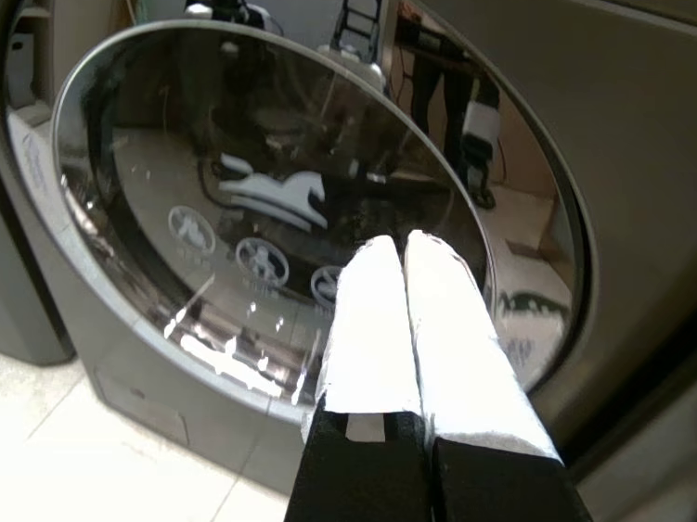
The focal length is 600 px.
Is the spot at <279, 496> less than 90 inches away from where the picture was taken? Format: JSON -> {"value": true}
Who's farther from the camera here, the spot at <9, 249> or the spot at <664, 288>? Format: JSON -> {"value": "spot at <9, 249>"}
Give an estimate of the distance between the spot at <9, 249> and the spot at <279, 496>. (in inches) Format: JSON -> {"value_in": 20.9}
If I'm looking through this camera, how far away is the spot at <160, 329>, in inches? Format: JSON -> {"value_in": 27.0}
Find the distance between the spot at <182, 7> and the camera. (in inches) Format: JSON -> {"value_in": 15.3}
